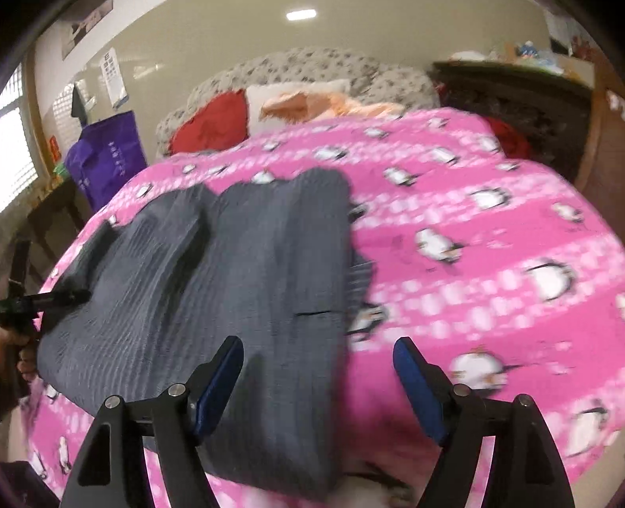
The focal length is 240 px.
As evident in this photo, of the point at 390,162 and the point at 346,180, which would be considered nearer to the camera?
the point at 346,180

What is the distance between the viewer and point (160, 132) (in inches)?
37.73

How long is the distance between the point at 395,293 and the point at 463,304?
0.192ft

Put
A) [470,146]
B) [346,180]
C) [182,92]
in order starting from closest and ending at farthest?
1. [346,180]
2. [470,146]
3. [182,92]

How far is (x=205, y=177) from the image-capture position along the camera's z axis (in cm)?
36.9

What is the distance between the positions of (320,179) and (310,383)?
206 millimetres

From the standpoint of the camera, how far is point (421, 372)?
0.255ft

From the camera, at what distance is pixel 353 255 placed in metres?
0.219

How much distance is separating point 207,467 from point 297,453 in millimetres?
50

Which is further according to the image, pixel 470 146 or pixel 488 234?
pixel 470 146

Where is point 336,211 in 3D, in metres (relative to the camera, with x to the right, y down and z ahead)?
(0.021, -0.038, 0.218)

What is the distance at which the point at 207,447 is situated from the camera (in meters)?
0.085

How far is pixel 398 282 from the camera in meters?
0.199

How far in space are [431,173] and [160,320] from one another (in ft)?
1.173

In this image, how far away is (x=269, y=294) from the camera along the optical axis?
158 mm

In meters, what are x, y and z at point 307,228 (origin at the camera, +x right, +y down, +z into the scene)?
(-0.004, -0.021, 0.205)

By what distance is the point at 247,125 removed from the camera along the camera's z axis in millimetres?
840

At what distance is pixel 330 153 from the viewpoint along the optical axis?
357mm

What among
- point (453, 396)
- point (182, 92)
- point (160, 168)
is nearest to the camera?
point (453, 396)

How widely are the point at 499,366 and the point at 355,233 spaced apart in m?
0.182

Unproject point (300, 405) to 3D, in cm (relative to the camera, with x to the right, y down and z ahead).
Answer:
(-0.6, 7.4, 10.2)

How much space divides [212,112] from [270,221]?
0.899 metres

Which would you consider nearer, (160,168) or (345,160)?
(345,160)
